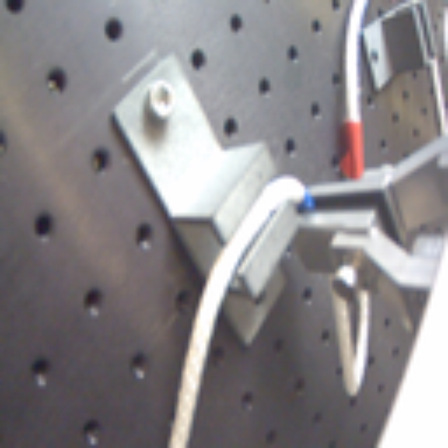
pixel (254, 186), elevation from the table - 28 mm.
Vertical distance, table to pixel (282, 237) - 28 mm.
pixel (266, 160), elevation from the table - 28 mm.
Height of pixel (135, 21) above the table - 0 mm.
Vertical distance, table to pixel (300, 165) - 0 mm.
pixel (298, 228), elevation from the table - 29 mm.
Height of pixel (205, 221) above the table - 24 mm.
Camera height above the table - 116 mm.
